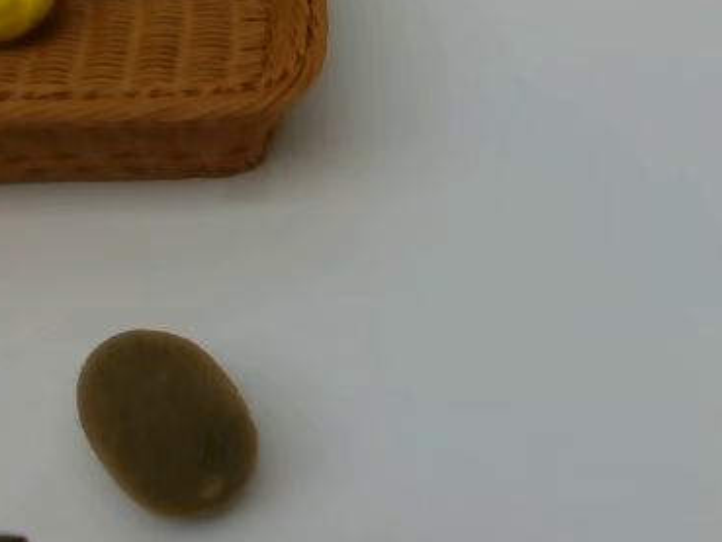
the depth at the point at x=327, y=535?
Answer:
42 centimeters
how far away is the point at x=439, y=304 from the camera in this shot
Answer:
50 centimeters
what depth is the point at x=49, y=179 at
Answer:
55 centimeters
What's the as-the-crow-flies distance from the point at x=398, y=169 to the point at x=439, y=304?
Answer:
9 centimeters
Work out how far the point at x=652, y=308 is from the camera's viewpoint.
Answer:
49 centimeters
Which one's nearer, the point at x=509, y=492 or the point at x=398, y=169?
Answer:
the point at x=509, y=492
